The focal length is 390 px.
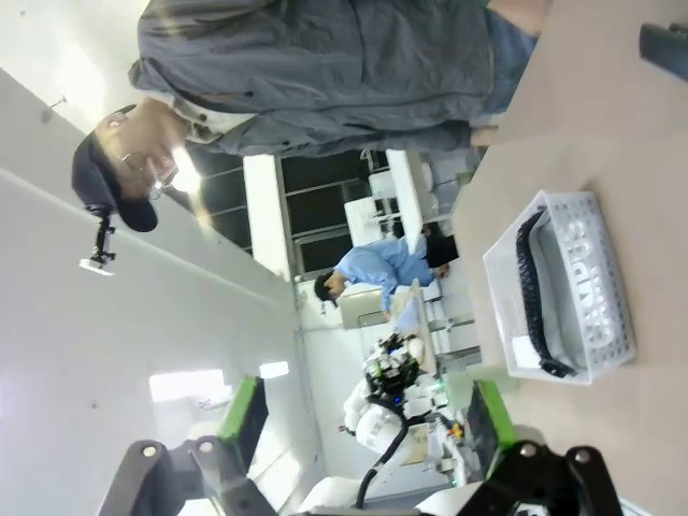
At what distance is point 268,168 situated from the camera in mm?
4685

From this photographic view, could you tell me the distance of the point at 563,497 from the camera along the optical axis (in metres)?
0.079

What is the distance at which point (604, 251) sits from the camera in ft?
1.189

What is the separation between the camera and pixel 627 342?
0.347 meters

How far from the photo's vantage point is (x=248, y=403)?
11.7cm

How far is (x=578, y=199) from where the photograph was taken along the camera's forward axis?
1.239ft

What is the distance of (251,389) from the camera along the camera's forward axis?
12.2 cm

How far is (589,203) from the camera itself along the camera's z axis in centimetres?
37.7
